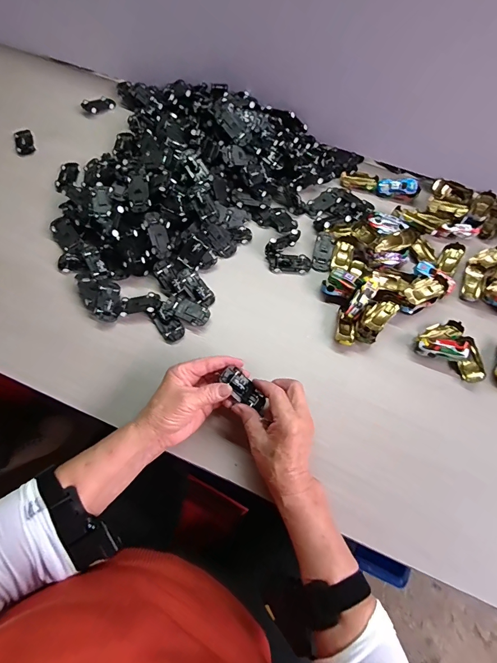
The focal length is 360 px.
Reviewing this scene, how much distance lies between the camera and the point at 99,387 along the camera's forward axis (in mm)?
475

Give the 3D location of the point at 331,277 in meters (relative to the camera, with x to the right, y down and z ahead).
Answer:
(0.122, -0.079, 0.522)

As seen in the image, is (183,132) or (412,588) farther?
(412,588)

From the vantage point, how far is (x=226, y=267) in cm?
55.0

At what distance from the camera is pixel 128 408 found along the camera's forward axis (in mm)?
473

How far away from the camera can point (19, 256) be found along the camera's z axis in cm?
54.2

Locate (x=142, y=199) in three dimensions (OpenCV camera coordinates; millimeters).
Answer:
(-155, -194, 523)

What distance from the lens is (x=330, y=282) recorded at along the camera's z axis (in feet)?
1.73

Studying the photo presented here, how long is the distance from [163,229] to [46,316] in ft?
0.69

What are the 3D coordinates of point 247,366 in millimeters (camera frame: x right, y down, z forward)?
(-1, 49, 499)

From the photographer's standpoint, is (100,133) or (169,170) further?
(100,133)

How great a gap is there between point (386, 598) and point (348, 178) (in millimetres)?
1098

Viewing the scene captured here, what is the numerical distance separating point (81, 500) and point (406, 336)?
1.487 ft

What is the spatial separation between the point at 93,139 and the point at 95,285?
0.32 meters

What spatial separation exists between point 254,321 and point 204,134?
299mm

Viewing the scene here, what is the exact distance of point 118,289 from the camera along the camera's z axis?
51.9cm

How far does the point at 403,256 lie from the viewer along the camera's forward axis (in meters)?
0.54

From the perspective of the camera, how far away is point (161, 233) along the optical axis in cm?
51.3

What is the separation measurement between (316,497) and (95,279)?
1.365 feet

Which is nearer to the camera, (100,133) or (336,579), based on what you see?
(336,579)

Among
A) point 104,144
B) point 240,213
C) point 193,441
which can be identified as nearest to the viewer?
point 193,441

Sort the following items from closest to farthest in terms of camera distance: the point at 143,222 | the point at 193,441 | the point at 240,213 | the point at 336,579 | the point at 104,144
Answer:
the point at 336,579 → the point at 193,441 → the point at 143,222 → the point at 240,213 → the point at 104,144

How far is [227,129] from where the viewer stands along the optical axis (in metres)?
0.56
